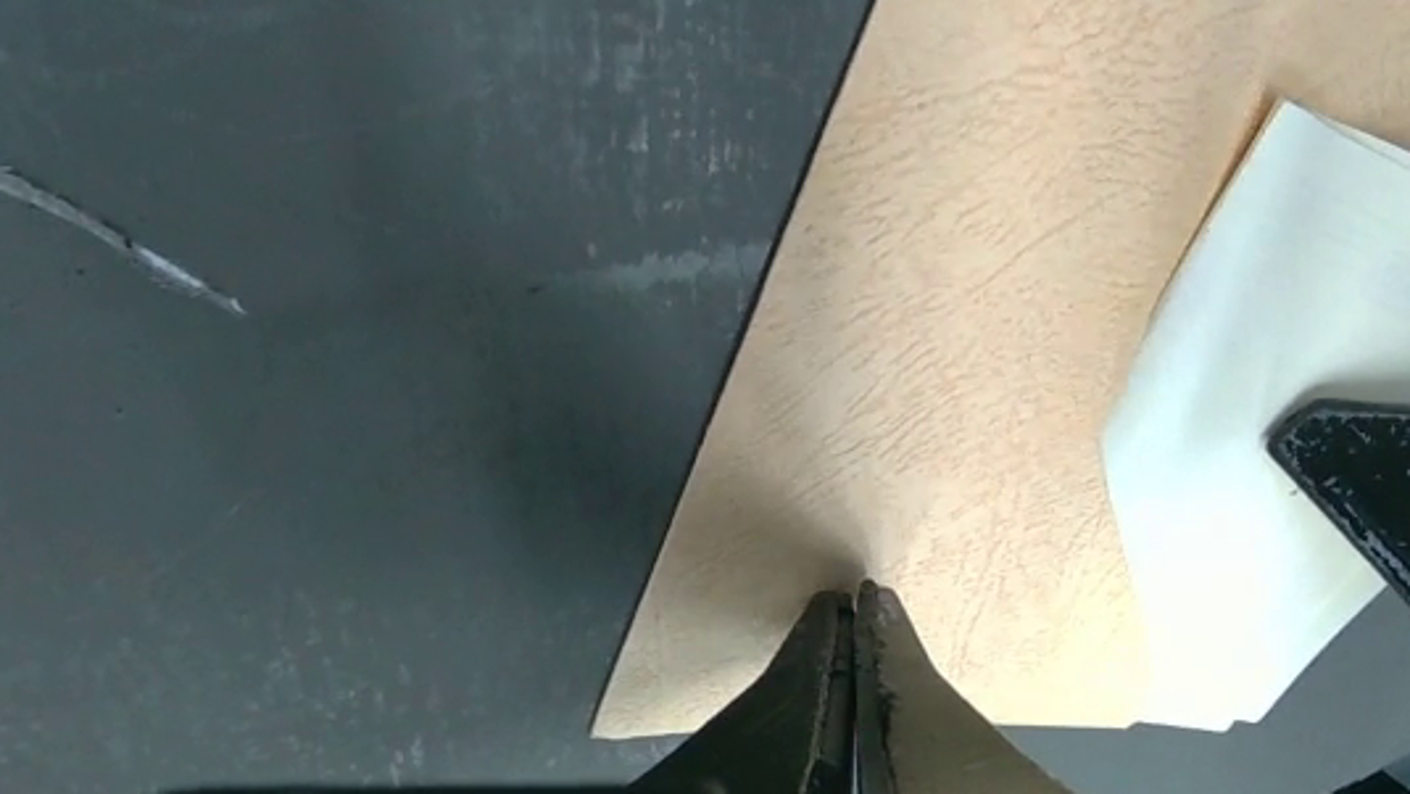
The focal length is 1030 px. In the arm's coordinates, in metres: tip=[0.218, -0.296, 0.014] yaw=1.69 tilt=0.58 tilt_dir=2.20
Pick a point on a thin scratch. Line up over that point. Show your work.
Thin scratch: at (3, 180)
Going straight down, the gripper lands at: (847, 605)
Offset right in the picture ≈ -0.073 m
Offset up in the picture ≈ 0.076 m
Picture right, in the arm's axes = (cos(yaw), sin(yaw)) = (cos(1.69), sin(1.69)) = (-0.119, 0.993)
Picture up, in the arm's axes = (-sin(yaw), cos(yaw)) = (-0.993, -0.119)
Move = offset right × picture right + offset up × picture up = -0.073 × (-0.119, 0.993) + 0.076 × (-0.993, -0.119) = (-0.067, -0.082) m
Target = tip + move = (0.218, -0.296) + (-0.067, -0.082) = (0.151, -0.378) m
Distance to move = √((-0.067)² + (-0.082)²) = 0.106 m
Already lined up (within 0.02 m)? 0.106 ≥ 0.02, so no
